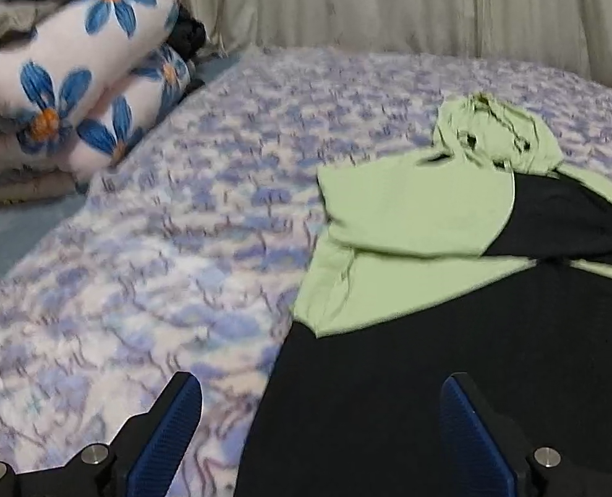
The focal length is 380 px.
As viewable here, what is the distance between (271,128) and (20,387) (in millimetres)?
631

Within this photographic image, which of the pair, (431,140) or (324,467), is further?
(431,140)

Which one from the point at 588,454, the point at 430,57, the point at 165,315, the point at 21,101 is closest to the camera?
the point at 588,454

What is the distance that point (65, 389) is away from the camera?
26.4 cm

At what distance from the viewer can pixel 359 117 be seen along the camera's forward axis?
0.749 metres

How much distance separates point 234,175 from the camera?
0.590 meters

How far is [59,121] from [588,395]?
79.4cm

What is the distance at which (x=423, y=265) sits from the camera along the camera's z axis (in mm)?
376

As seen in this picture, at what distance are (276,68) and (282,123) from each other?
48.7cm

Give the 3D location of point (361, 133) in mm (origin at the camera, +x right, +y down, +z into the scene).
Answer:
(103, -217, 690)

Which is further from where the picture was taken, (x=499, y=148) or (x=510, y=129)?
(x=510, y=129)

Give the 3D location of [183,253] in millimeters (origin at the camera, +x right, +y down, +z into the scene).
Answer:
(-146, 4, 437)

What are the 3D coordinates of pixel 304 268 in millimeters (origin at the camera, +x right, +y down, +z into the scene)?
(-2, 21, 398)

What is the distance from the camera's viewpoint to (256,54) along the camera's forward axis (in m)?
1.365

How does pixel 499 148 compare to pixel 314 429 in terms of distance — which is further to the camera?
pixel 499 148

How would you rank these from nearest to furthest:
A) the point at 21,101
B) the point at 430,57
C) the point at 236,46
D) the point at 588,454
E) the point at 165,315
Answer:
the point at 588,454 < the point at 165,315 < the point at 21,101 < the point at 430,57 < the point at 236,46

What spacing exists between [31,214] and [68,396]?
52.9 centimetres

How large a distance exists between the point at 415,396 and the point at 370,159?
0.442m

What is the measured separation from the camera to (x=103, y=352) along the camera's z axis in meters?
0.306

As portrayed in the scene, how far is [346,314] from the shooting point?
0.327m

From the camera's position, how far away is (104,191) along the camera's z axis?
592 mm

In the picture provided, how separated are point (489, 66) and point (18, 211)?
1.451 meters

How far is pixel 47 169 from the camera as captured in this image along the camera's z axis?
2.090 ft
